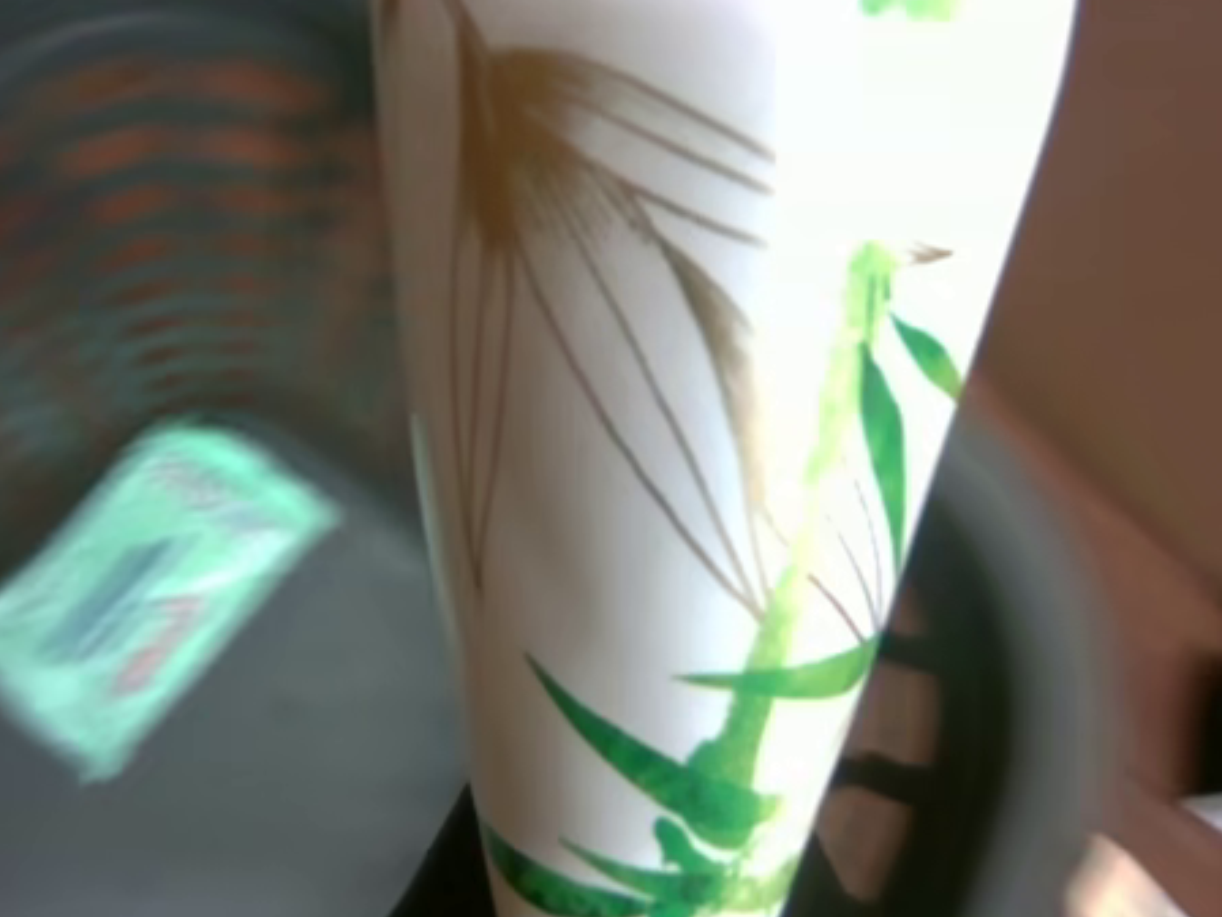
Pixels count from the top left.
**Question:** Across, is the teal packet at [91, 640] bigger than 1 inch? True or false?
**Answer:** true

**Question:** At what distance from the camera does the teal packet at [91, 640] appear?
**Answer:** approximately 33.8 centimeters

